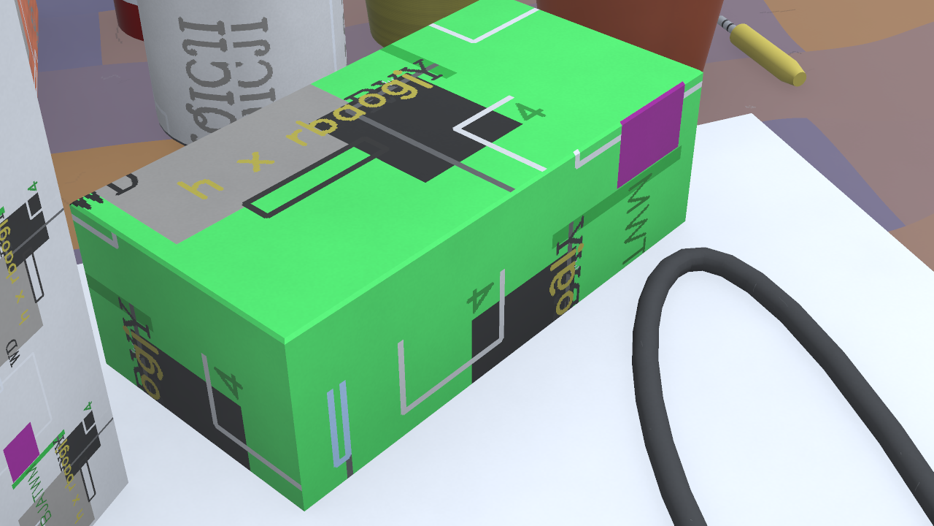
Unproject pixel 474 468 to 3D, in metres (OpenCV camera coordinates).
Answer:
(0.002, 0.049, 0.304)

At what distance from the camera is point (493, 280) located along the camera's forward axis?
31.4cm

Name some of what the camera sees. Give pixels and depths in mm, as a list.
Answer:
- plug (764,52): 463 mm

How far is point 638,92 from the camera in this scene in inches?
13.52

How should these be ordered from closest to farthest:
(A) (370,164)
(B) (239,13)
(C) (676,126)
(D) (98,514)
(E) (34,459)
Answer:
(E) (34,459)
(D) (98,514)
(A) (370,164)
(C) (676,126)
(B) (239,13)

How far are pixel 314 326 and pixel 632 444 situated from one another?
0.295 ft

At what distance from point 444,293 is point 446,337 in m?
0.014

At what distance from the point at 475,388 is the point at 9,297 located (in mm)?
125

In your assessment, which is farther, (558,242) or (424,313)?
(558,242)

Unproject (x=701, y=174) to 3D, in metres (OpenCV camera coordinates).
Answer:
(0.075, -0.028, 0.406)

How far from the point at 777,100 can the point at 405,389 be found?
8.31 inches

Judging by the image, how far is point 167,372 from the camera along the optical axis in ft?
1.014

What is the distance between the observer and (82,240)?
30.8cm

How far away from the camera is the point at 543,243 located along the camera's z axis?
1.068ft

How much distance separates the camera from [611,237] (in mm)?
352

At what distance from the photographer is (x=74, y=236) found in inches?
15.18

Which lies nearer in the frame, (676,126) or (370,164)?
(370,164)

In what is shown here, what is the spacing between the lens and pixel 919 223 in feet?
1.276
